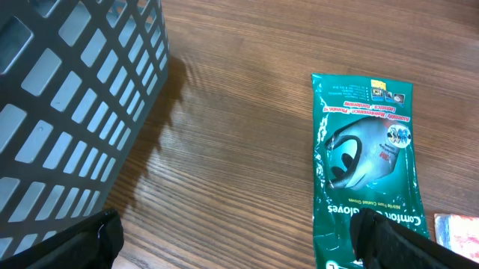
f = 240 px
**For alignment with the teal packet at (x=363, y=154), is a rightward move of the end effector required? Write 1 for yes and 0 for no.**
1

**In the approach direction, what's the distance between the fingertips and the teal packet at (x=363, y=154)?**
189 mm forward.

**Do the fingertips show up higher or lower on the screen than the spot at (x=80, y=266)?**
Higher.

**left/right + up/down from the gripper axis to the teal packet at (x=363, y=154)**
153 mm right; 81 mm down.

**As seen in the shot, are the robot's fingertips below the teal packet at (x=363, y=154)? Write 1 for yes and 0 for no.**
1.

